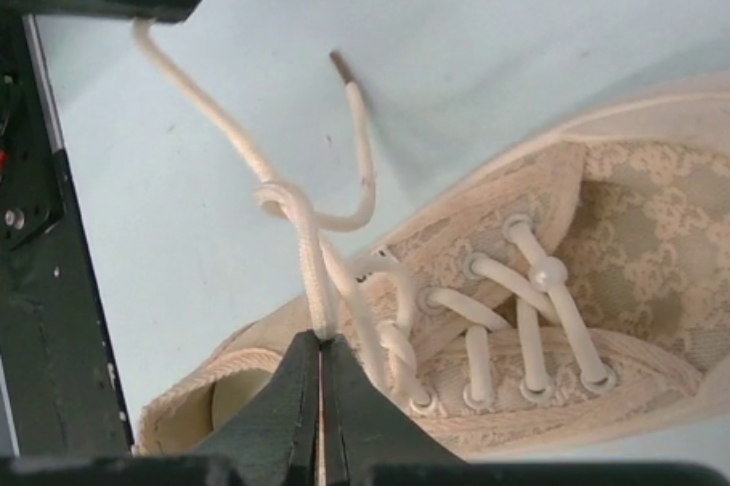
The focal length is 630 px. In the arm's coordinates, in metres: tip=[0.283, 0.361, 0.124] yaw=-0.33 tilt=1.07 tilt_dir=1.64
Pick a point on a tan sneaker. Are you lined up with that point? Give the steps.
Tan sneaker: at (669, 212)
Spot straight below the gripper: (393, 337)
Error right in the picture ≈ 0.067 m
Error up in the picture ≈ 0.033 m
Picture right, in the arm's axes = (cos(yaw), sin(yaw)) = (cos(-0.33), sin(-0.33)) = (0.946, -0.324)
Picture up, in the arm's axes = (-sin(yaw), cos(yaw)) = (0.324, 0.946)
Move = error right × picture right + error up × picture up = 0.067 × (0.946, -0.324) + 0.033 × (0.324, 0.946) = (0.074, 0.010) m
Target = tip + move = (0.283, 0.361) + (0.074, 0.010) = (0.357, 0.371) m
Length of the move = √(0.074² + 0.010²) = 0.075 m
Lined up (within 0.02 m)? 0.075 ≥ 0.02, so no
